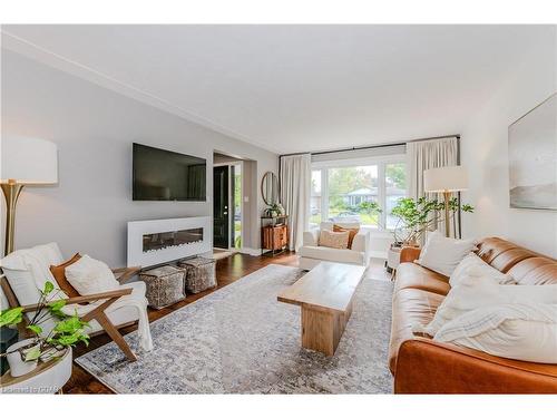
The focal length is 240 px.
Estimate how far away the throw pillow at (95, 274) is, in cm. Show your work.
Edges: (83, 255), (109, 291)
True span: about 33.4 cm
Apparent span = sqrt((109 - 83)^2 + (291 - 255)^2) = 44 px
Distance from the camera = focal length * true span / apparent span = 240 * 33.4 / 44 = 182.2 cm
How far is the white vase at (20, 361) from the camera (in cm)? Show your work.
Edges: (21, 340), (21, 376)
True span: about 17.3 cm
Apparent span = 376 - 340 = 36 px
Distance from the camera = focal length * true span / apparent span = 240 * 17.3 / 36 = 115.3 cm
